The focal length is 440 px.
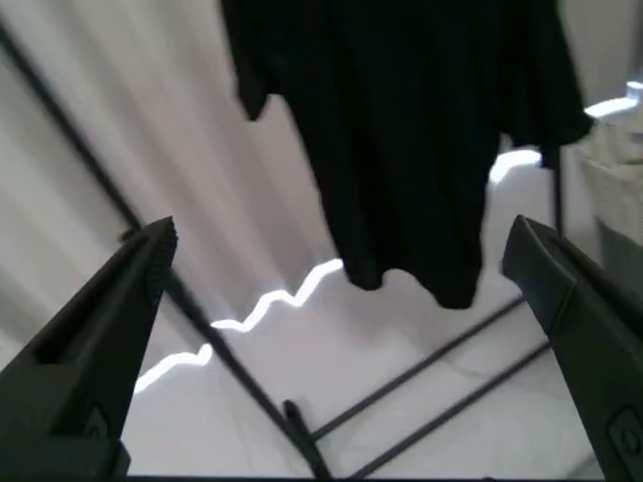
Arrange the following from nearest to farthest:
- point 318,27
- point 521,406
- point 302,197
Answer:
point 318,27 → point 521,406 → point 302,197

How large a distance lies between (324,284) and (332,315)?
12.4 centimetres

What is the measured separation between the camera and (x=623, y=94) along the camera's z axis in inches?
61.48

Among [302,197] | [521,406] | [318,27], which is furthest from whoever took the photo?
[302,197]

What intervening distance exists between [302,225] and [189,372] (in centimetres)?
56.4

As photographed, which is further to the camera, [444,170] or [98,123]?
[98,123]

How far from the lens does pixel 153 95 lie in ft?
3.338

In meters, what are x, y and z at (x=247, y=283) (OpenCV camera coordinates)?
(-0.231, 0.131, 1.341)

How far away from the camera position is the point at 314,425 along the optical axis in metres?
1.078

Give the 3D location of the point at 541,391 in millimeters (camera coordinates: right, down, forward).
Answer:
(486, 334, 974)

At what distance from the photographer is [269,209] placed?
4.092 feet

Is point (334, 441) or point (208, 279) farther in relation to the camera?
point (208, 279)

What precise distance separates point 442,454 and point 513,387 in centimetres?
22.5

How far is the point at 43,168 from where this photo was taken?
3.240 ft

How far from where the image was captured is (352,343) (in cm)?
121.7

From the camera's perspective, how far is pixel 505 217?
1.375m

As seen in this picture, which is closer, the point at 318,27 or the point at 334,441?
the point at 318,27

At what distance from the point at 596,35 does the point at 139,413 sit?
1819 millimetres

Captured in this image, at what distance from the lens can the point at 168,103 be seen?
3.401ft

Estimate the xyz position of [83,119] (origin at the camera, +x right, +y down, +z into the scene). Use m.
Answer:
(-0.550, -0.281, 0.984)

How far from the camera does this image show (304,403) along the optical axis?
1.127 m

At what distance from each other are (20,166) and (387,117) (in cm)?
84.8

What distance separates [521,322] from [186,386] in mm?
943
